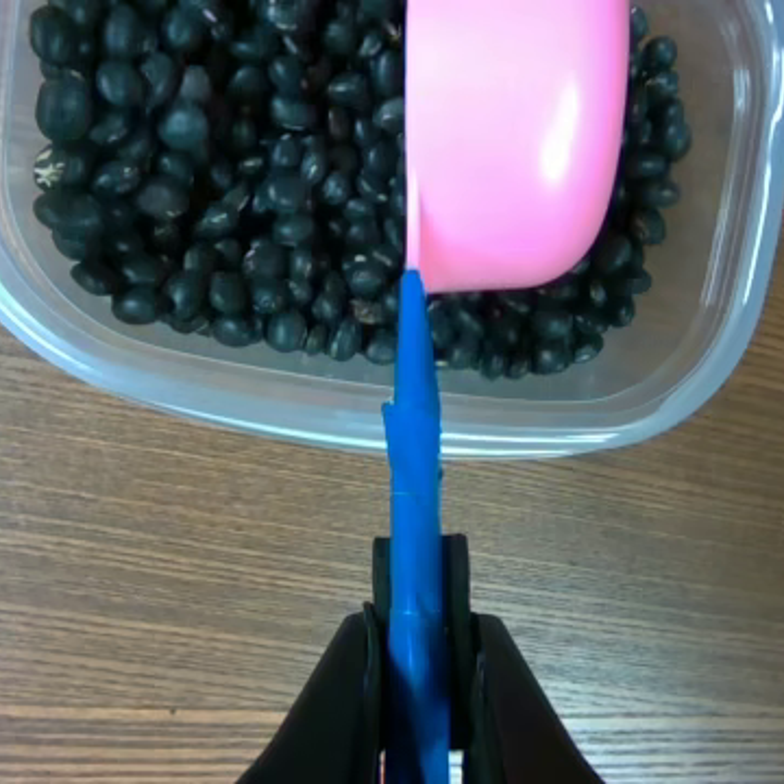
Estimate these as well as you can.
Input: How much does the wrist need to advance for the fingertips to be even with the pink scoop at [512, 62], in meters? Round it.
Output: 0.05 meters
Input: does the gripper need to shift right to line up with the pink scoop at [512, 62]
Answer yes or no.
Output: yes
